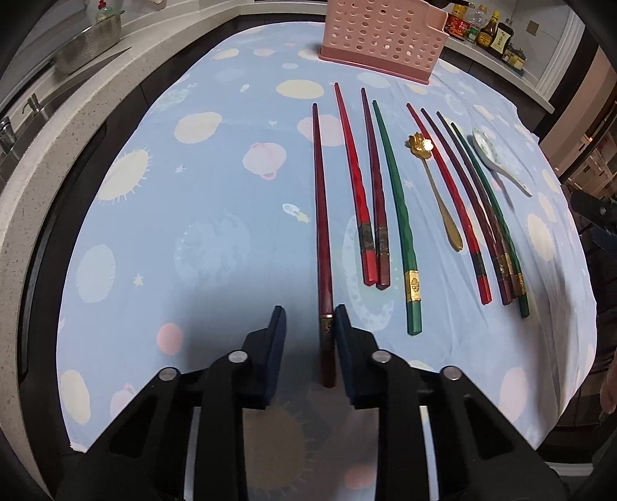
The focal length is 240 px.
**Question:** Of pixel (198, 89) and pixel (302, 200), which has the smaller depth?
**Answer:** Pixel (302, 200)

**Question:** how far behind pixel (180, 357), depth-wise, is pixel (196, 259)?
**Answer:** ~0.025 m

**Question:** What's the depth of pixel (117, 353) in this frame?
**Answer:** ~0.105 m

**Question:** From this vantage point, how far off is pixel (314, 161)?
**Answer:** ~0.174 m

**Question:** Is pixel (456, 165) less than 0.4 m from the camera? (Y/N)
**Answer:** Y

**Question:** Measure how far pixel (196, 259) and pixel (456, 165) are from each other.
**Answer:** ~0.243 m

